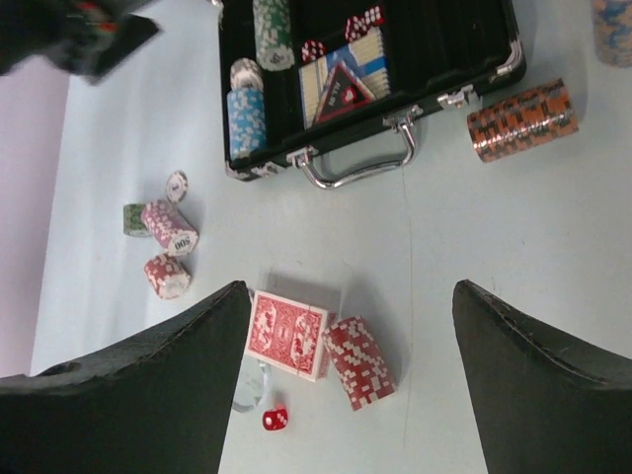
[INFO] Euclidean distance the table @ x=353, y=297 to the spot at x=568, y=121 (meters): 0.22
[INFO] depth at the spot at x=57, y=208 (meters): 0.75
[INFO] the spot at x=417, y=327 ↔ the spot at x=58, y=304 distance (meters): 0.61
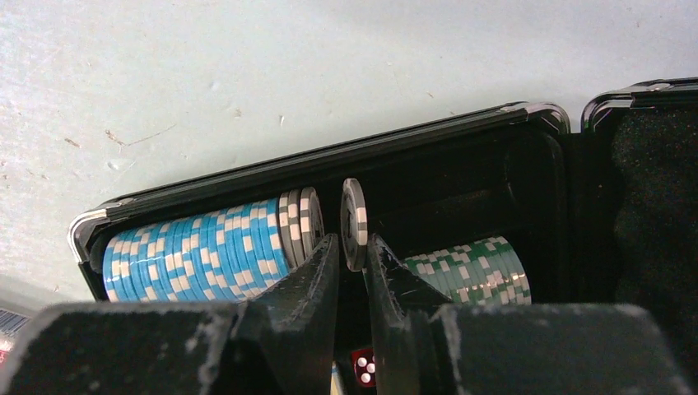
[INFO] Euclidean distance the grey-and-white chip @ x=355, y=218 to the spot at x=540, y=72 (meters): 0.12
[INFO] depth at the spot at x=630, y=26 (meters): 0.17
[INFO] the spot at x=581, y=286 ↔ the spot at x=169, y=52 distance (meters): 0.21
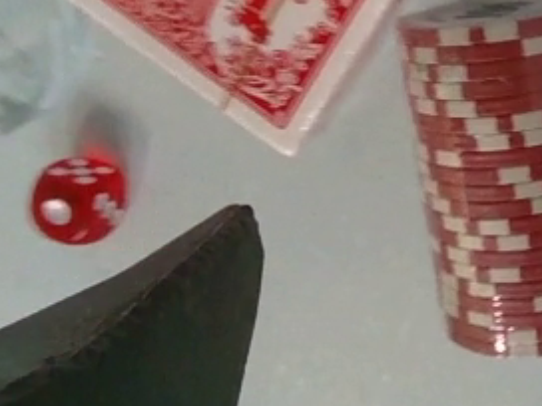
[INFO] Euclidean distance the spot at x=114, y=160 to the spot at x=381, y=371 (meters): 0.09
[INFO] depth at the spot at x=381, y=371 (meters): 0.23
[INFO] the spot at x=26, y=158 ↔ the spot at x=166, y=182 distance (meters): 0.04
